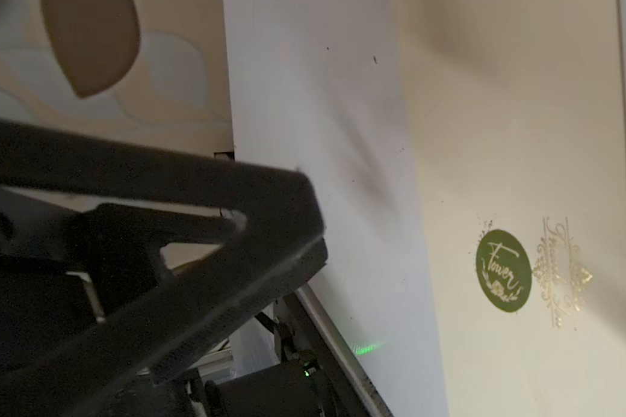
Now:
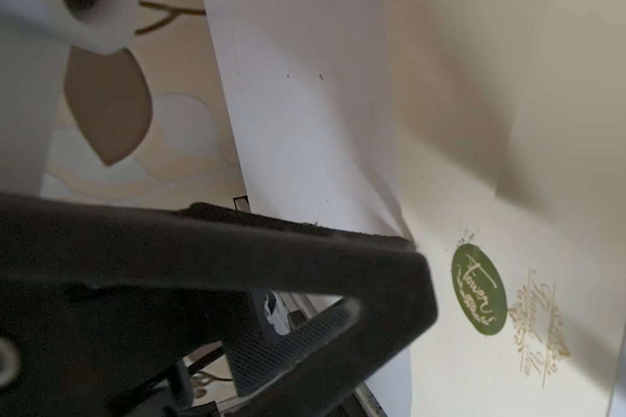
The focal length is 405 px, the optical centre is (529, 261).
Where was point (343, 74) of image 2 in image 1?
[406, 62]
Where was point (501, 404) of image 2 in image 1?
[537, 406]
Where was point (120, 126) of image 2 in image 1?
[101, 58]
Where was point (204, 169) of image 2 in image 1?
[189, 118]
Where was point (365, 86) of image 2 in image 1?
[433, 81]
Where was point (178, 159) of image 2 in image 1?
[161, 103]
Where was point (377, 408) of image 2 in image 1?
[372, 392]
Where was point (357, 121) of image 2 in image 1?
[414, 111]
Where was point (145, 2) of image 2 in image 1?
out of view
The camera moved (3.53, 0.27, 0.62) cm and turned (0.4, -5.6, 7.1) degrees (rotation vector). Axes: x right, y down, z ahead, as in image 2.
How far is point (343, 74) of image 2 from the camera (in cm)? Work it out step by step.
Same point in image 1: (406, 62)
Lens distortion: small, but non-square pixels can throw off triangulation
Depth ≈ 17.6 cm
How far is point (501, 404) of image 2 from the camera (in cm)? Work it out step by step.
Same point in image 1: (537, 406)
Lens distortion: small, but non-square pixels can throw off triangulation
Depth ≈ 15.0 cm
